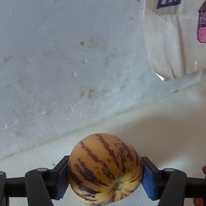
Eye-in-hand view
Does the striped melon at pixel 105,168 fit in 23 mm of space side to side? Return a boolean. -> False
Estimate the distance from the camera to the striped melon at pixel 105,168. Use millimeters. Just the number. -> 111
